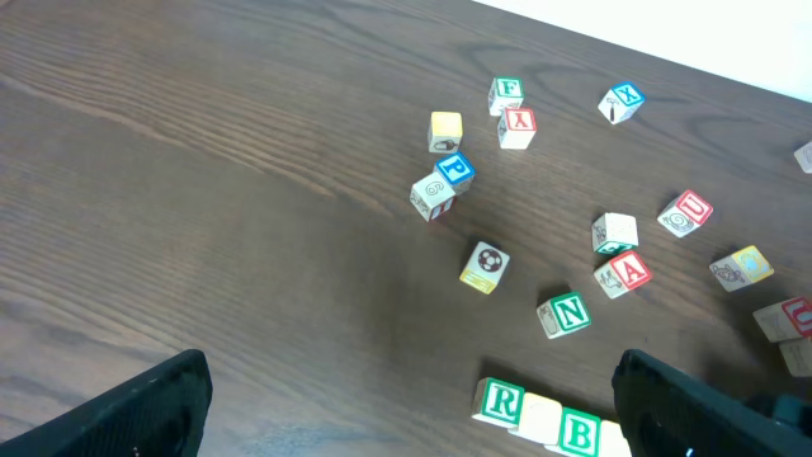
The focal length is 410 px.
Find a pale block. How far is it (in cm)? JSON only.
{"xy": [433, 196], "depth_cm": 38.0}
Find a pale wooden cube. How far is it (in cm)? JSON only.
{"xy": [683, 216], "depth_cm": 40.2}
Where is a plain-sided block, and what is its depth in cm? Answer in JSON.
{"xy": [613, 227], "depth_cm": 38.3}
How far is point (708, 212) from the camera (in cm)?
40.0
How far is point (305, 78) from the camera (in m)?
0.467
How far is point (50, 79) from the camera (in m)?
0.435
